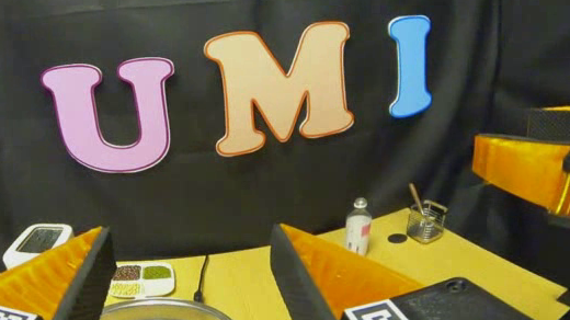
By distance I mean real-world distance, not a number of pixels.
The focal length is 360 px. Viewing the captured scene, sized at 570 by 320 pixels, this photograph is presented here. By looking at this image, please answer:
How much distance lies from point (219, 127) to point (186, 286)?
42.7cm

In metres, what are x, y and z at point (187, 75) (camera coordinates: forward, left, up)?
(0.706, 0.206, 0.205)

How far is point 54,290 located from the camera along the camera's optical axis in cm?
8.3

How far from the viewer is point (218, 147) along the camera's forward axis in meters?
0.779

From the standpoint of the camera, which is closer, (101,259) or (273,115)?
(101,259)

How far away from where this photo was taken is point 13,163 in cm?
66.0

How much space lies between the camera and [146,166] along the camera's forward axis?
0.753m

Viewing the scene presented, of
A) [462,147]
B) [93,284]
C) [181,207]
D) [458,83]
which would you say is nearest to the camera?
[93,284]

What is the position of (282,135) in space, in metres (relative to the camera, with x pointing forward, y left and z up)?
(0.814, 0.006, 0.064)

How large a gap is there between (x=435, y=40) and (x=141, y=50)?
78.3 cm

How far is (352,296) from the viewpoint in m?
0.098

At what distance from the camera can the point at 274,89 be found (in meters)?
0.765

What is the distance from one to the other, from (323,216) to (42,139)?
0.746 m

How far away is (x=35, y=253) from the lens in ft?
1.866

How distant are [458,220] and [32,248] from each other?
1.221m

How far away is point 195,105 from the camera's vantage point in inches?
28.96

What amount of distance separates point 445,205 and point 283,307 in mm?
695

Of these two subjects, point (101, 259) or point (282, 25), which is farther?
point (282, 25)

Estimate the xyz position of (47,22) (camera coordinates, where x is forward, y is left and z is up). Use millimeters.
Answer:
(573, 510, 321)

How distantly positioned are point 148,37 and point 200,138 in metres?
0.279

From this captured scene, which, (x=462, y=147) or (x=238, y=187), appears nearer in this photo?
(x=238, y=187)

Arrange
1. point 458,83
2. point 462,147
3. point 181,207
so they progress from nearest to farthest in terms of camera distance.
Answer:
point 181,207 < point 458,83 < point 462,147

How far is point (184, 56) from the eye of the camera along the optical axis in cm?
69.0
